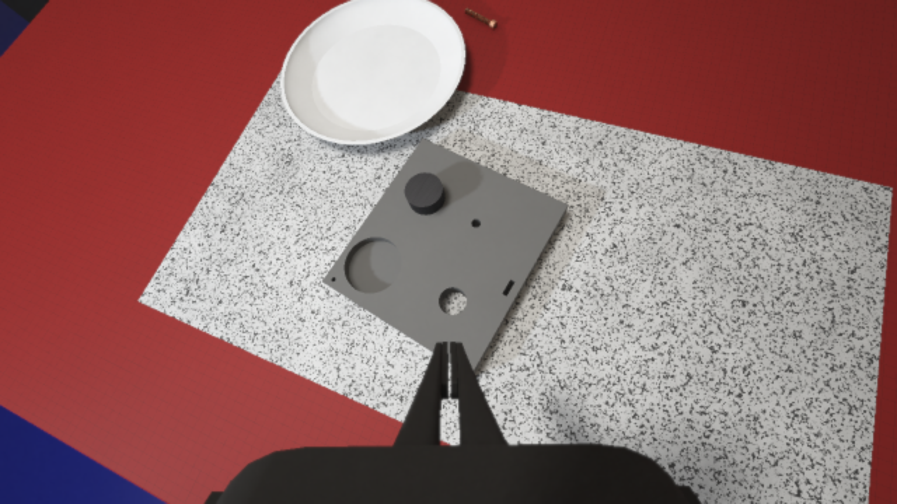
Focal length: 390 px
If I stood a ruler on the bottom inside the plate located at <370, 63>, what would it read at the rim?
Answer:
0.7 inches
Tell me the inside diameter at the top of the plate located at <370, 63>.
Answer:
7.8 inches
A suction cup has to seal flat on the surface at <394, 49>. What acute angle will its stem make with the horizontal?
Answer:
90°
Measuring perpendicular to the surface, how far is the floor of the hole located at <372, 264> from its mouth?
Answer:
0.4 inches
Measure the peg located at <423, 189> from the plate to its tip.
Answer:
0.7 inches
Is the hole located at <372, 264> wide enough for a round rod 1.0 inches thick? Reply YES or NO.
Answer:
YES
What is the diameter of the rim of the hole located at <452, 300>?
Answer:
0.9 inches
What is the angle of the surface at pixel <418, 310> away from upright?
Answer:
90°
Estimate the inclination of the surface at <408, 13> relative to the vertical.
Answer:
60°
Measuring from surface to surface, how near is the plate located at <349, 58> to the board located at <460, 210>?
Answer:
0.5 inches
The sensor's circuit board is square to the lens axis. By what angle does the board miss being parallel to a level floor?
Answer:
21°
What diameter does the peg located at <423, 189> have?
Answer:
1.4 inches
